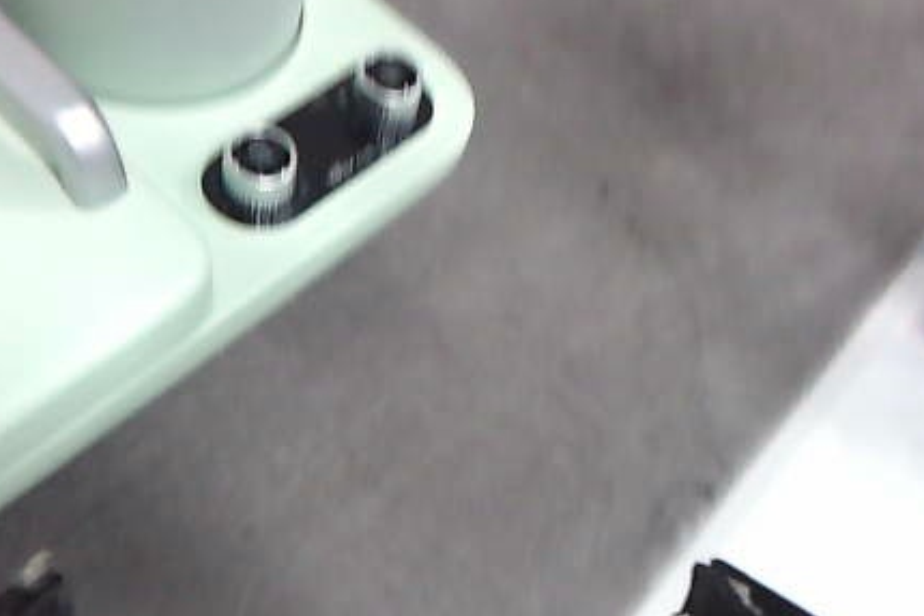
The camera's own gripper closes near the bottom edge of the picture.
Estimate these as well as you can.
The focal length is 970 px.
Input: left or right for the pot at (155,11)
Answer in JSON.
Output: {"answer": "left"}
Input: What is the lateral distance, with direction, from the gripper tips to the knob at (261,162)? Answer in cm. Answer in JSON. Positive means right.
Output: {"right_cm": -5.5}
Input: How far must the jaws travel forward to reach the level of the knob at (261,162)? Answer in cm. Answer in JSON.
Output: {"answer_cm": 32.8}
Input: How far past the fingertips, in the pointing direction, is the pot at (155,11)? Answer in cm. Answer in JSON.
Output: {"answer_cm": 32.2}
